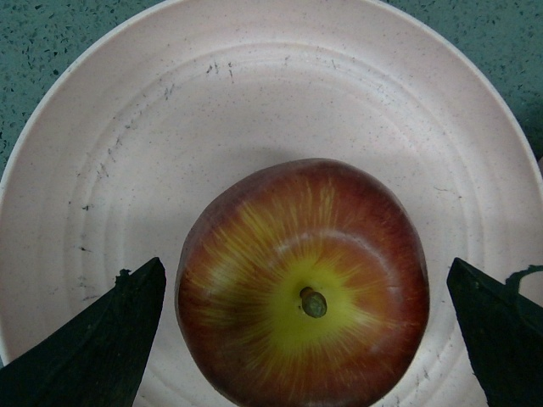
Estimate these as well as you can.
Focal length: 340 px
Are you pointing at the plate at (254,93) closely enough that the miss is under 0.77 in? no
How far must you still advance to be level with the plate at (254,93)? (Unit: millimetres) It's 84 mm.
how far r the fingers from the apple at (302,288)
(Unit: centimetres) That's about 1.9 cm.
